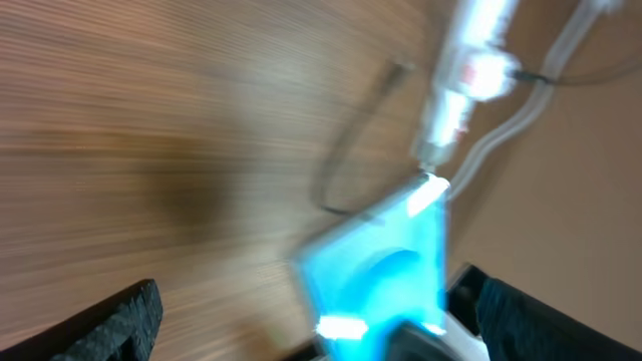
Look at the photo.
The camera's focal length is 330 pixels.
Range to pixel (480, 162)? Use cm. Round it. 63
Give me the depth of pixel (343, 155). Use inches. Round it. 13
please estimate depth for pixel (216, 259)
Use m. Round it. 0.28
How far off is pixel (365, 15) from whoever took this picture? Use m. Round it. 0.25
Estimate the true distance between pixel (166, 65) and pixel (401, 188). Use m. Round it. 0.34
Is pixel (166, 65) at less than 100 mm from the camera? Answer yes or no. no
